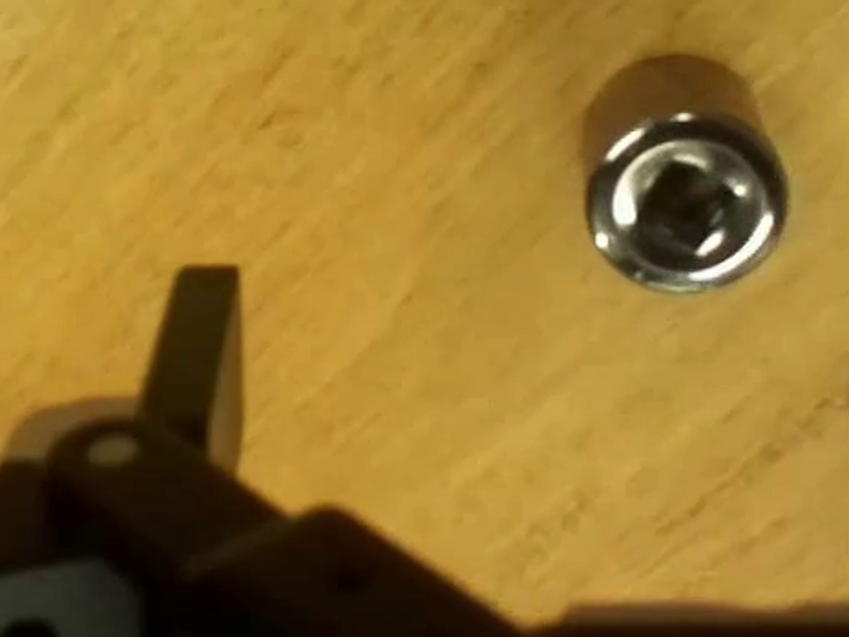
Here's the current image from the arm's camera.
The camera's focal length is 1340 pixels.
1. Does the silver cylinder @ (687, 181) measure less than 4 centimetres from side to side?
Yes
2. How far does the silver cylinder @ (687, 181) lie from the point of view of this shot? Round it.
18 centimetres.
